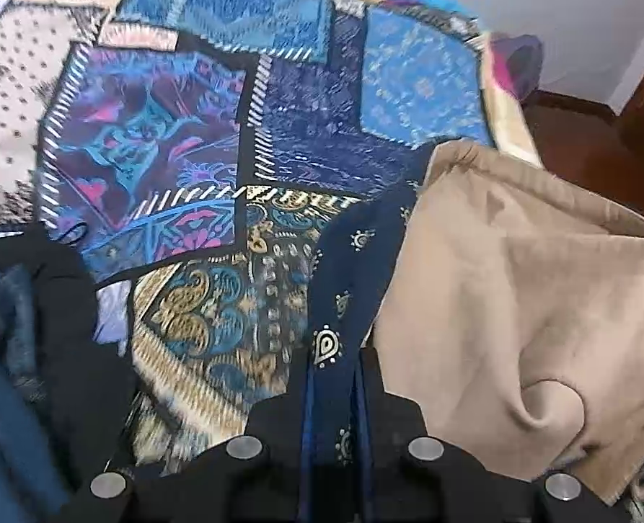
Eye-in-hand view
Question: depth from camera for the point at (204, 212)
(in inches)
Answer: 10.3

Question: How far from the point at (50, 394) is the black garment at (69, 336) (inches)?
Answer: 1.7

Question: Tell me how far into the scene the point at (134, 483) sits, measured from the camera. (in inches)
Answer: 2.8

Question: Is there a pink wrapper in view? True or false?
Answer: False

